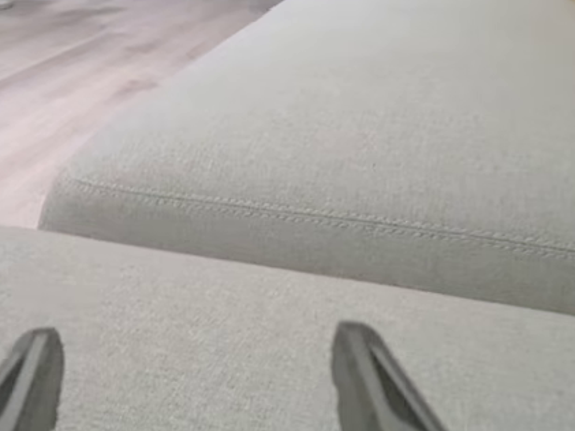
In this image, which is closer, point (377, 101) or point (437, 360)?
point (437, 360)

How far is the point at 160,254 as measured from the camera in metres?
0.369

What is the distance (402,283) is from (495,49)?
0.455m

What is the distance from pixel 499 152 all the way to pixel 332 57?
0.910ft

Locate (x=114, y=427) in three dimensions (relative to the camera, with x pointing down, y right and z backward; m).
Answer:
(0.074, -0.060, -0.224)

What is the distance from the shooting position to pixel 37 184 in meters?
1.383

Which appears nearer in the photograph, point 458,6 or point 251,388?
point 251,388

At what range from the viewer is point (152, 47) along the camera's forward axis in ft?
8.417

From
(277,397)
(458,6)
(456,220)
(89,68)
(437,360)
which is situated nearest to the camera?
(277,397)

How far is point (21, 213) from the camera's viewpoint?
4.107 feet

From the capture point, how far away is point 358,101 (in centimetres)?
64.5

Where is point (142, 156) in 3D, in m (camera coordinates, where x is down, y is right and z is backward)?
(-0.051, -0.124, -0.571)

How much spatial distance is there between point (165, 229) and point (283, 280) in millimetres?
200

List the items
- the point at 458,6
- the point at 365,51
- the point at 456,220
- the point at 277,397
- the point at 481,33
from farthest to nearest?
the point at 458,6, the point at 481,33, the point at 365,51, the point at 456,220, the point at 277,397

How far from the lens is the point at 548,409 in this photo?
256mm

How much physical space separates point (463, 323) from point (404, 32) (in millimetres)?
664

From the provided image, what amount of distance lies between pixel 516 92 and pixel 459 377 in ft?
1.622

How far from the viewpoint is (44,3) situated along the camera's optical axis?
3.424 m

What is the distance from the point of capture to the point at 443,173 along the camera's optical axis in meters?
0.538

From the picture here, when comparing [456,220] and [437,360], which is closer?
[437,360]

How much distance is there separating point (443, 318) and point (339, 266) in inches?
7.34

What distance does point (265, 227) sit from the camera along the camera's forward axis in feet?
1.697

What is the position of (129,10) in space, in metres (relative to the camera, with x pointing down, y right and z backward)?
(-0.985, -0.766, -3.283)
